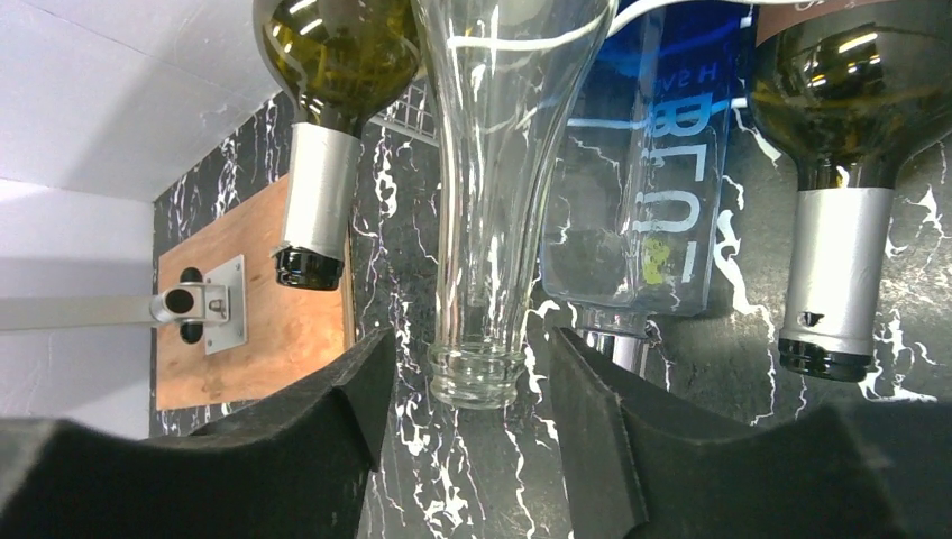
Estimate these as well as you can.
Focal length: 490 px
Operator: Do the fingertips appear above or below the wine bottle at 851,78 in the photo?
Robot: below
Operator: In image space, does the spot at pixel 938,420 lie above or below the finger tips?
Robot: below
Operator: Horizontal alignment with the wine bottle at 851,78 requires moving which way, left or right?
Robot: right
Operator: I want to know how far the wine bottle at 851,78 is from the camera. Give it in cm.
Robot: 16
